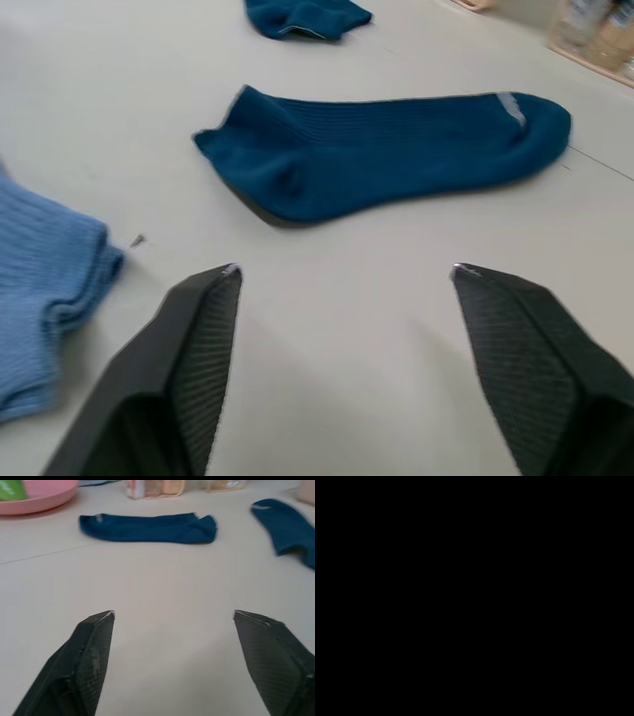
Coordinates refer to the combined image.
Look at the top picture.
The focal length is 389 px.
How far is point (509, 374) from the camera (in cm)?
7.5
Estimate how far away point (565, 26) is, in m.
0.316
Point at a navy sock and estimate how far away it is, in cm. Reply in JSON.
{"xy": [377, 149], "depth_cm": 20.5}
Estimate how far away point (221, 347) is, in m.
0.083
